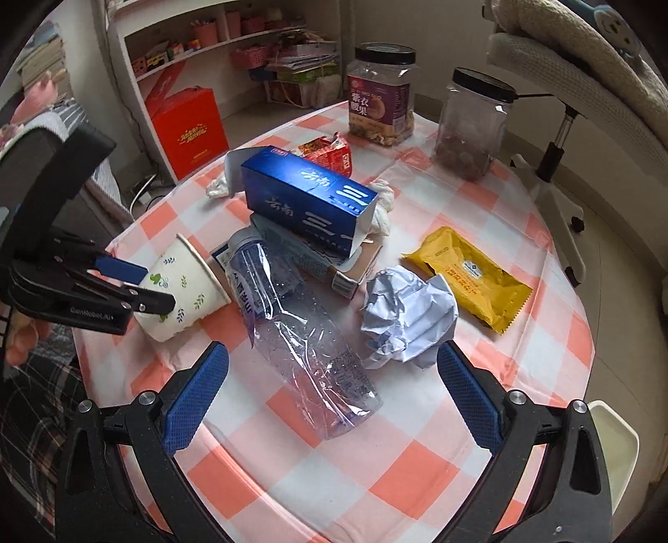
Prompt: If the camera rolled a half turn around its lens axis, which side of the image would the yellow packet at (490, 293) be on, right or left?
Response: left

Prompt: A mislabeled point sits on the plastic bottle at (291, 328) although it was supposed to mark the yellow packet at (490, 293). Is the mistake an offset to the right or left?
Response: left

